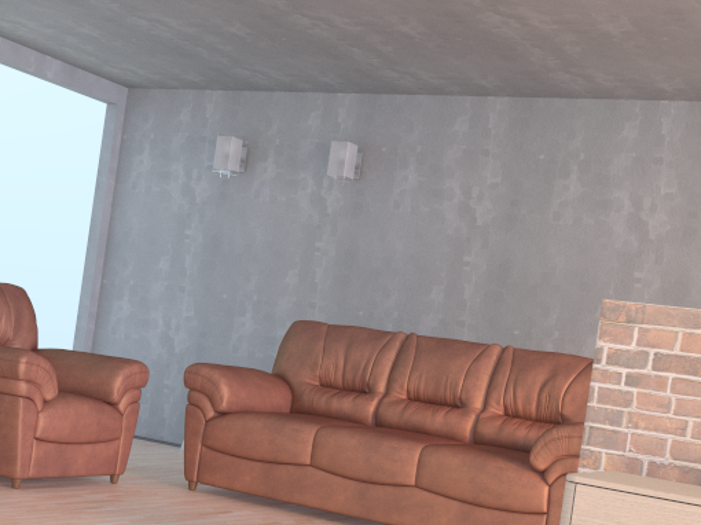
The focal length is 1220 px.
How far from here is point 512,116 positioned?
7.45 m

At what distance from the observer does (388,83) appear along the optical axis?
24.8 feet

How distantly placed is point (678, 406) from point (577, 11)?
2.86 meters

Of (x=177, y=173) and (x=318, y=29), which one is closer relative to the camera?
(x=318, y=29)

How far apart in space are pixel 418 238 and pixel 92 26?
2.32m

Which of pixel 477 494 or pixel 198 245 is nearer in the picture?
pixel 477 494

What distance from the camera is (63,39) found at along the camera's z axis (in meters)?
7.57

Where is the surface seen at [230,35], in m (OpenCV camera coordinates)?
(-0.67, -1.26, 6.89)

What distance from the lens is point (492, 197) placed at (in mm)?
7437

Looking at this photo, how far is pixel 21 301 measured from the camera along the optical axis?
20.5 feet

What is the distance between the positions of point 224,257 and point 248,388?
2149mm

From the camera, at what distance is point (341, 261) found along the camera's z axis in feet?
25.8

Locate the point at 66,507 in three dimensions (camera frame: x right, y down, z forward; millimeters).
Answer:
(-1195, 1031, 5040)

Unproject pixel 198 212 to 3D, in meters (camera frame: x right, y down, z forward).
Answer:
(-1.05, -0.34, 8.44)

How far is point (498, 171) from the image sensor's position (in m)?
7.44

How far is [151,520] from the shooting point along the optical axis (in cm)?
504

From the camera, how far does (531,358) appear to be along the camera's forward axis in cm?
621

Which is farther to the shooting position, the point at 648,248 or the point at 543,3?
the point at 648,248

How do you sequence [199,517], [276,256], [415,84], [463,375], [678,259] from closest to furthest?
[199,517] → [463,375] → [678,259] → [415,84] → [276,256]

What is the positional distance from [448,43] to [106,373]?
244cm

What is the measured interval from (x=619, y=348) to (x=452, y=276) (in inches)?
167

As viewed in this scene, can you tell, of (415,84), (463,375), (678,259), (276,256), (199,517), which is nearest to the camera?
(199,517)

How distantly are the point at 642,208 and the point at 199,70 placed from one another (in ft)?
9.64
